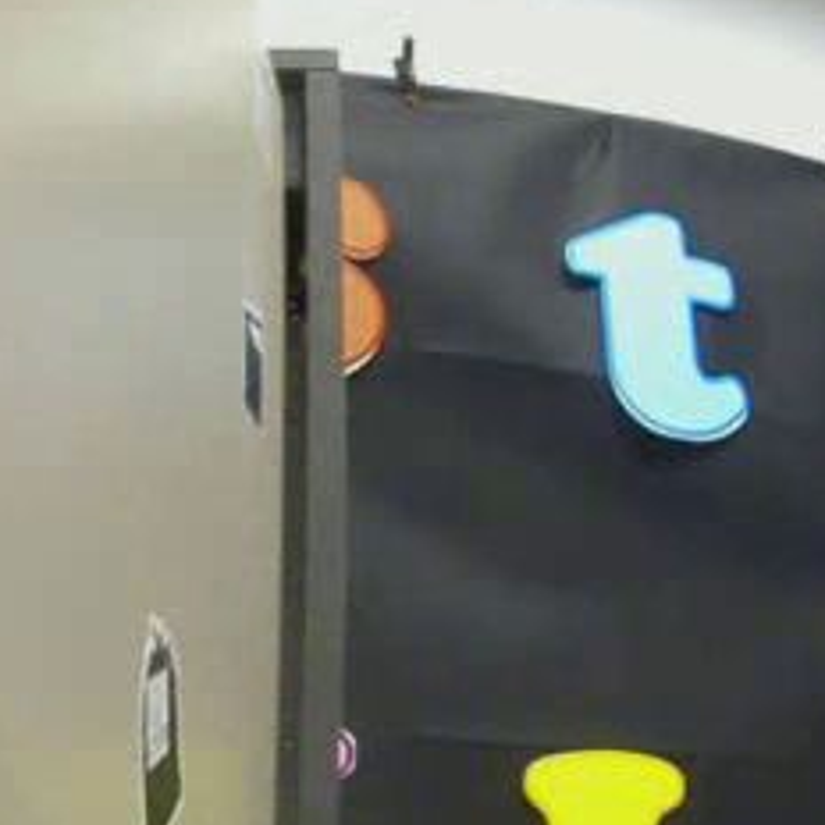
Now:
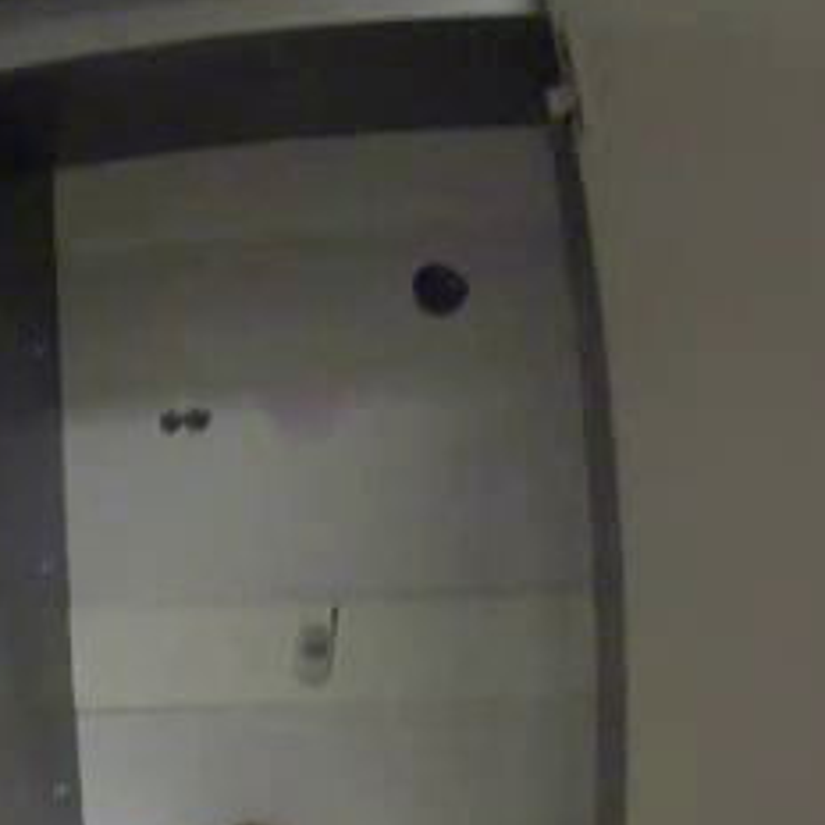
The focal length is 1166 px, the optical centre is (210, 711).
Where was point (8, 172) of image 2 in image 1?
out of view
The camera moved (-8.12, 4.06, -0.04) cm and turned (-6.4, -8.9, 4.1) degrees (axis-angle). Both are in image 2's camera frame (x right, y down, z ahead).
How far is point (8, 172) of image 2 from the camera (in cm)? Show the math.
Match in image 1: out of view, so can't triangulate
Estimated depth ≈ 65.8 cm
